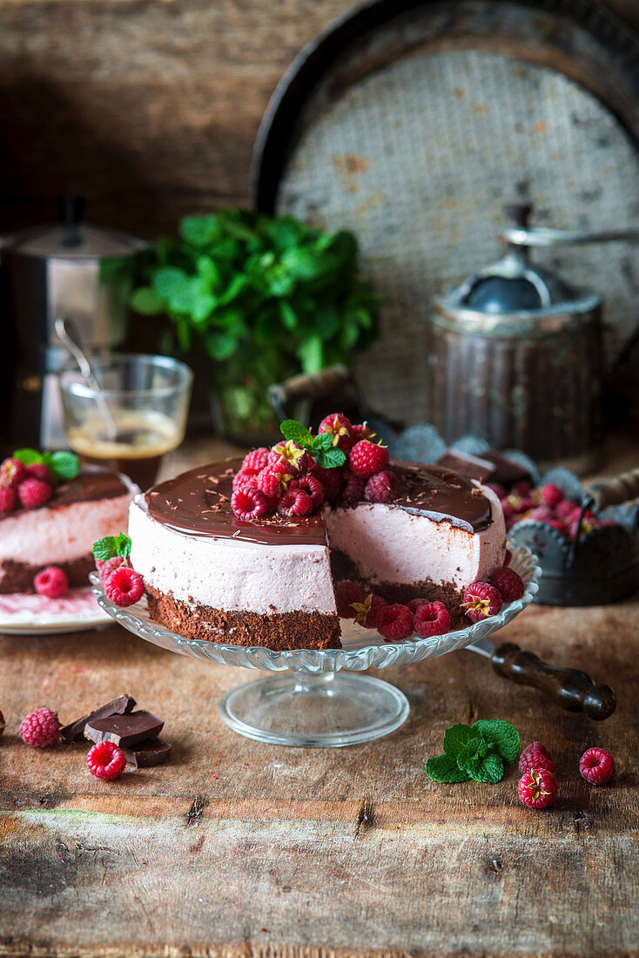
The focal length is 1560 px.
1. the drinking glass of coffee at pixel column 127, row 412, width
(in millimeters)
approx. 83 mm
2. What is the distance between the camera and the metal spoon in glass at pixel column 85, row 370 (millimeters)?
approx. 1014 mm
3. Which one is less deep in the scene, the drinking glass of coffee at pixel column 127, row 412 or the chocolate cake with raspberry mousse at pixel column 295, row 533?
the chocolate cake with raspberry mousse
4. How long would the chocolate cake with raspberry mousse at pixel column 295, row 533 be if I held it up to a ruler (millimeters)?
approx. 181 mm
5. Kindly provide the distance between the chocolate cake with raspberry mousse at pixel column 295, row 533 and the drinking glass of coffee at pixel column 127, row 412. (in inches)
approx. 11.9 in
